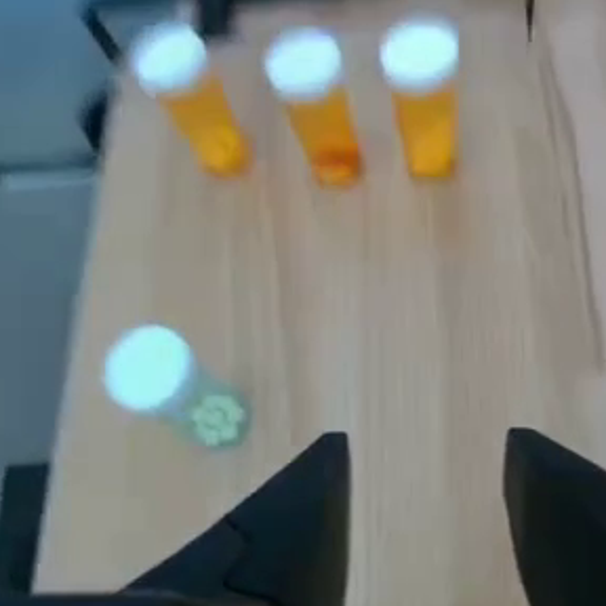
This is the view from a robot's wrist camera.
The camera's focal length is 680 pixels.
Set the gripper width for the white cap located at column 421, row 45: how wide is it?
Probably around 1.0 inches.
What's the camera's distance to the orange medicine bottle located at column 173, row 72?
The depth is 9.6 inches.
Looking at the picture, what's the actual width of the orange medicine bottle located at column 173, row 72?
Around 0.9 inches, I'd say.
